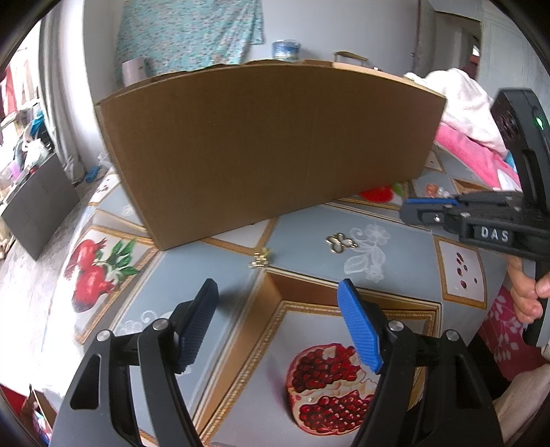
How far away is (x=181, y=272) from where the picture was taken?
0.135 meters

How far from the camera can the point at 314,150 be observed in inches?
5.20

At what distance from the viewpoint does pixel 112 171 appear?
0.242m

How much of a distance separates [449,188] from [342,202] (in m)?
0.177

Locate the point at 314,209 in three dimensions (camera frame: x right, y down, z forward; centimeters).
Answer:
(3.3, -1.9, 17.6)

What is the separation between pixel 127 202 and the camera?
0.612ft

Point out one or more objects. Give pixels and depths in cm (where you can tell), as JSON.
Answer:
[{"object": "dark board", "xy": [37, 209]}, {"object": "gold butterfly pendant", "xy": [339, 241], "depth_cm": 15.3}, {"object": "small gold charm", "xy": [260, 258], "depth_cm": 14.3}, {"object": "big cardboard box", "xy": [268, 144], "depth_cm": 11.7}]

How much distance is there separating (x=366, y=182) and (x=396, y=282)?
98mm

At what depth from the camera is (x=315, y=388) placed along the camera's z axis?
3.45 inches

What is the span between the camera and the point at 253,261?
0.466ft

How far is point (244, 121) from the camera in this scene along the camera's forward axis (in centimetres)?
10.0

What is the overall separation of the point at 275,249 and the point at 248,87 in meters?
0.105

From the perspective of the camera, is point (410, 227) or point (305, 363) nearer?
point (305, 363)

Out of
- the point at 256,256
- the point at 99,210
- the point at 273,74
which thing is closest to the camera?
the point at 273,74

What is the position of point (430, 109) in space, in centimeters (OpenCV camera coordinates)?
(14.9, -11.8, 13.5)

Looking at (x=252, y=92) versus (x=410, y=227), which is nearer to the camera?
(x=252, y=92)

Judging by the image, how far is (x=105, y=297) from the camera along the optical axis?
0.378 ft

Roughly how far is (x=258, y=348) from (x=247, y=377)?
1.8 cm
